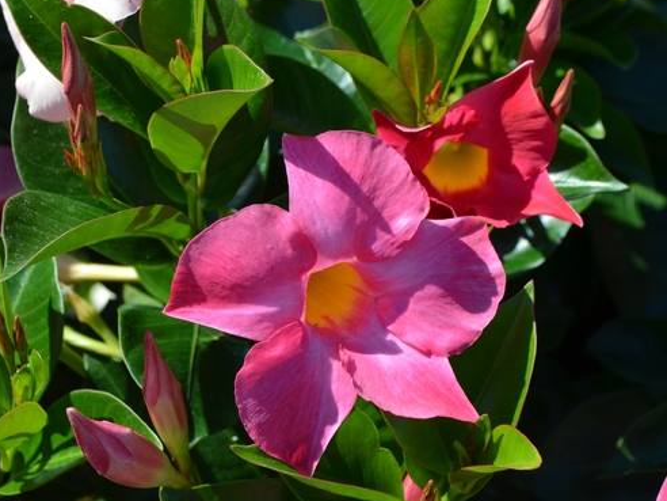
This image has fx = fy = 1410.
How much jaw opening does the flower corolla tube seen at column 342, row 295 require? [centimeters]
Around 6.8 centimeters.

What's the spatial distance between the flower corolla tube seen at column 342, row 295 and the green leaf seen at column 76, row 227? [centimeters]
Around 6.5 centimeters.

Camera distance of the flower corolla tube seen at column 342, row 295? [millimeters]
Around 335 millimeters.

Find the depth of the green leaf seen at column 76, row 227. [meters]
Around 0.313 meters.

